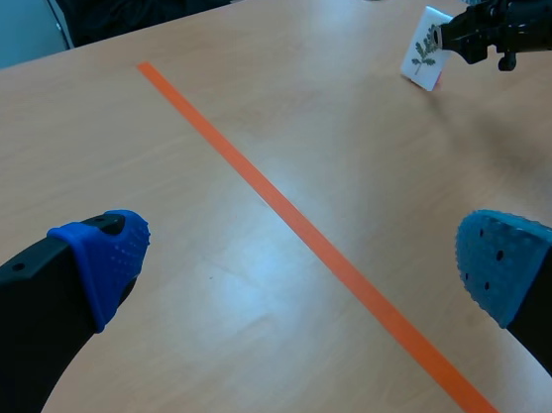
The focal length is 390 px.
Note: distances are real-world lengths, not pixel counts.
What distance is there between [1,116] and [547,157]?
62.4 centimetres

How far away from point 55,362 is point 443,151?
43.2cm

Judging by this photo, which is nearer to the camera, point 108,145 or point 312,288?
point 312,288

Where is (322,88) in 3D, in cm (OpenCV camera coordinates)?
(5.8, -14.7, 48.7)

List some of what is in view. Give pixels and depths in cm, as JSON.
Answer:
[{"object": "green leaf", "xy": [426, 46], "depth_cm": 50.6}]

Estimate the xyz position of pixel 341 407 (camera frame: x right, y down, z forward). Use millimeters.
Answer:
(46, 143, 274)

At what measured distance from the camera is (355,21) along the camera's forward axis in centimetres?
59.3

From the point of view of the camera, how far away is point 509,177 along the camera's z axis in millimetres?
413

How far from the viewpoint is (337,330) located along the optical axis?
308mm

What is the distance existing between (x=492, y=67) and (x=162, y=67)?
0.448 metres

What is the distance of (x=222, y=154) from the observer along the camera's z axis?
16.41 inches

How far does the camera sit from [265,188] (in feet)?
1.282

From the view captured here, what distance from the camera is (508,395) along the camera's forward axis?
28.3 centimetres

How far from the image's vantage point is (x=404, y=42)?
1.857 feet

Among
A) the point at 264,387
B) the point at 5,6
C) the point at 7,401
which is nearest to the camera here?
the point at 7,401

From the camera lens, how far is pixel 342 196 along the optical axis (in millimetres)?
388

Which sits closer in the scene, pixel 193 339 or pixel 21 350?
pixel 21 350

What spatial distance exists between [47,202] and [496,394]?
1.370ft
